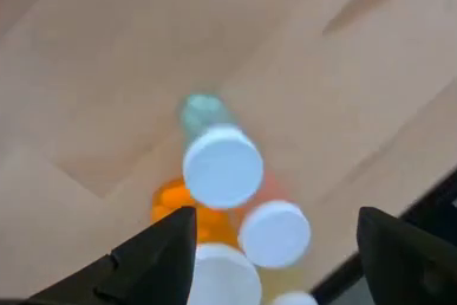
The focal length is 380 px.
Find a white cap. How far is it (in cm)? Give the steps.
Location: (221, 156)
Edge pixels: (199, 137), (245, 200)
Size in the image = √((245 - 199)² + (200 - 137)²) = 78 px
Actual size ≈ 3.0 cm
Distance = focal length · actual size / size in the image = 380 · 3.0 / 78 = 14.6 cm
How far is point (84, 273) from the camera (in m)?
0.066
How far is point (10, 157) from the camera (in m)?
0.174
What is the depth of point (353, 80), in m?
0.194
